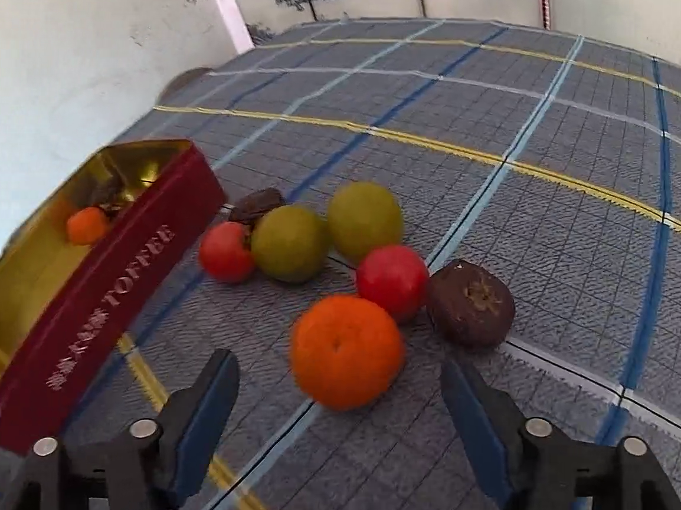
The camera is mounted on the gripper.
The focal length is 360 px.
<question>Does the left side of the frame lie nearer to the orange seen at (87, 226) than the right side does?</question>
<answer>yes</answer>
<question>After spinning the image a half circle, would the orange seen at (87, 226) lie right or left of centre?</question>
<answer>right</answer>
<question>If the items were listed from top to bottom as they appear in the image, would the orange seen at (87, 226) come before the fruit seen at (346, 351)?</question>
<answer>yes</answer>
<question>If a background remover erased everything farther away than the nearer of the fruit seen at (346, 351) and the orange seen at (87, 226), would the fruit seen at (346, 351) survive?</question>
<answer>yes</answer>
